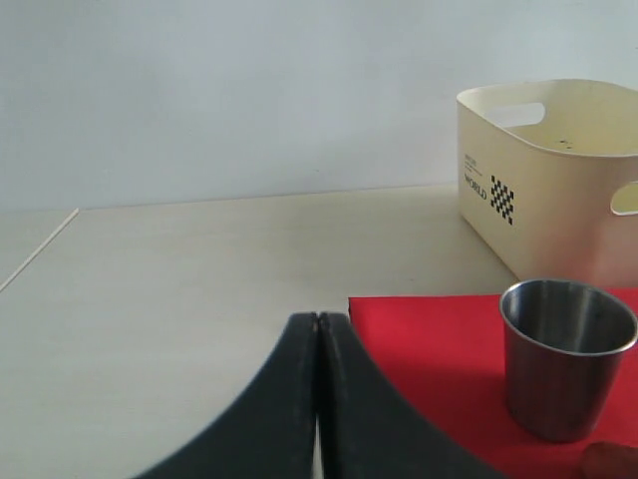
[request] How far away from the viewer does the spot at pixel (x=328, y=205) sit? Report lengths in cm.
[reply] approximately 64.9 centimeters
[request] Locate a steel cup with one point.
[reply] (x=567, y=353)
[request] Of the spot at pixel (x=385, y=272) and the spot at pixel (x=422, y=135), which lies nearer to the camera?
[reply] the spot at pixel (x=385, y=272)
